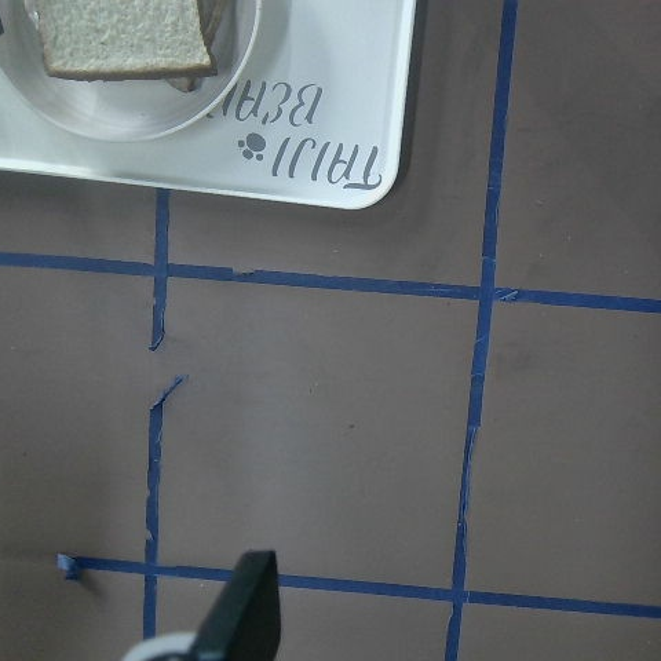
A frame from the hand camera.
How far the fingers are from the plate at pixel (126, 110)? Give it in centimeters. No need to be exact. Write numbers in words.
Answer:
Forty-four centimetres.
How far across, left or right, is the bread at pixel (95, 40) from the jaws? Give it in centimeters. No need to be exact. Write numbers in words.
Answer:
Twenty-three centimetres to the left.
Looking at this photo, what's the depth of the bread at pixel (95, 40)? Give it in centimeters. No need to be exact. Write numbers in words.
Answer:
Forty-two centimetres.
